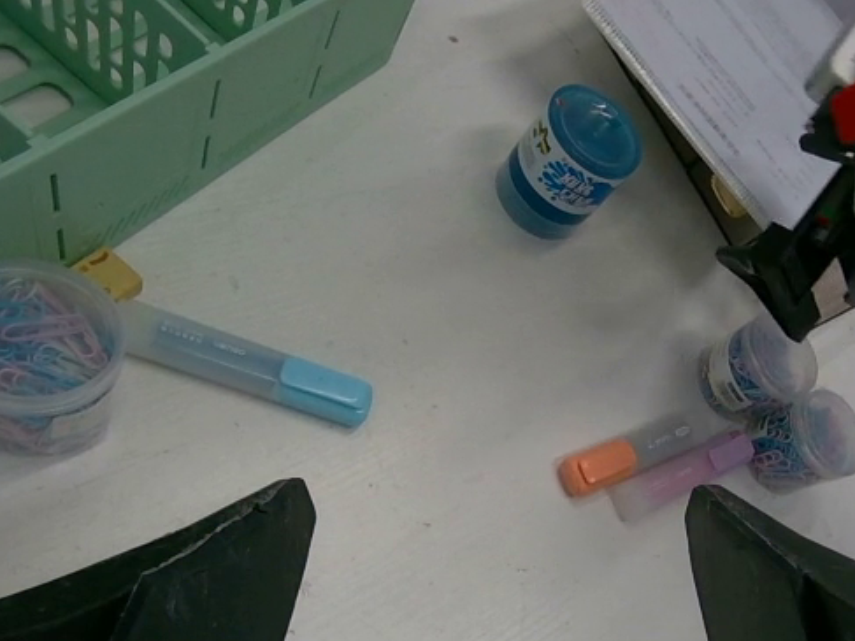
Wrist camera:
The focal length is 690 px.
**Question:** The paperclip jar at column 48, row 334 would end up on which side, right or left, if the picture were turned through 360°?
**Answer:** left

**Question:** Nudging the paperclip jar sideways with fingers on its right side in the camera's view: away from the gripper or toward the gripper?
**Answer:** away from the gripper

